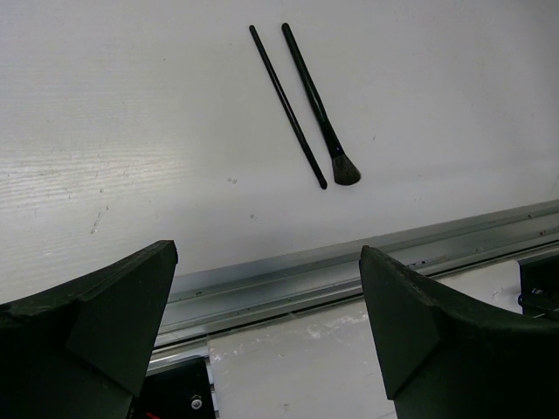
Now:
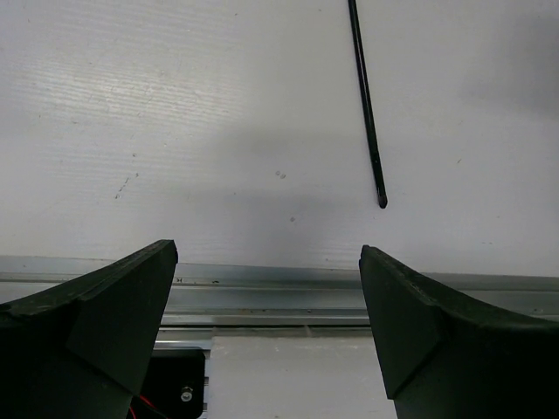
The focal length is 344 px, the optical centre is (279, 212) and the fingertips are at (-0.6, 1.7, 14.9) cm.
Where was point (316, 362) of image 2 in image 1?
[308, 342]
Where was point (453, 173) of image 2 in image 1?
[373, 148]
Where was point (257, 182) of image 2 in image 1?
[213, 191]
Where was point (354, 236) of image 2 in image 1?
[308, 219]
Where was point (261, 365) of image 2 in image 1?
[259, 357]
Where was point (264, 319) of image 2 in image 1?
[251, 316]
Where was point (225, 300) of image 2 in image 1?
[211, 307]
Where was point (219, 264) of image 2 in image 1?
[198, 273]
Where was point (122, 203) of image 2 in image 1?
[99, 236]
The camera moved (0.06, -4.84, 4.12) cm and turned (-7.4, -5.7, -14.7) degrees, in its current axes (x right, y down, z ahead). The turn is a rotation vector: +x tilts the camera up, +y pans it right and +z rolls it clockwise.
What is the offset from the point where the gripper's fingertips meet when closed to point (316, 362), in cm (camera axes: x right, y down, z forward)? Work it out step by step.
Match in image 1: (308, 342)
Lens distortion: small
With the camera's turn undone = (308, 342) rotated by (7.4, 5.7, 14.7) degrees = (313, 302)
Disparity in y = 302 - 362 = -60 px
Pixels from centre = 302 - 212 = 90 px
Depth = (focal length * move down - pixels from centre * move ahead) / disparity = (344 * (-4.84) - 90 * 4.12) / (-60) = (-1664.96 - 370.8) / (-60) = -2035.76 / (-60) = 33.9 cm
Right of the camera = (x - centre x) * depth / focal length = (316 - 279) * 33.9 / 344 = 3.6 cm
Down from the camera = (y - centre y) * depth / focal length = (362 - 212) * 33.9 / 344 = 14.8 cm
Offset = (right, down, depth) - fingertips = (3.6, 14.8, 33.9) - (-0.6, 1.7, 14.9) = (4.2, 13.1, 19.0) cm
Would closing now pinch that exact spot? no
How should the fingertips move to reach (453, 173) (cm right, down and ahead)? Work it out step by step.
Match in image 1: (373, 148)
Lens distortion: small
With the camera's turn undone = (373, 148) rotated by (7.4, 5.7, 14.7) degrees = (434, 131)
Disparity in y = 131 - 173 = -42 px
Pixels from centre = 131 - 212 = -81 px
Depth = (focal length * move down - pixels from centre * move ahead) / disparity = (344 * (-4.84) - (-81) * 4.12) / (-42) = (-1664.96 - (-333.72)) / (-42) = -1331.24 / (-42) = 31.7 cm
Right of the camera ≈ 16.2 cm
Down from the camera ≈ -3.7 cm
Offset = (right, down, depth) - fingertips = (16.2, -3.7, 31.7) - (-0.6, 1.7, 14.9) = (16.8, -5.4, 16.8) cm
Would closing now pinch that exact spot? no
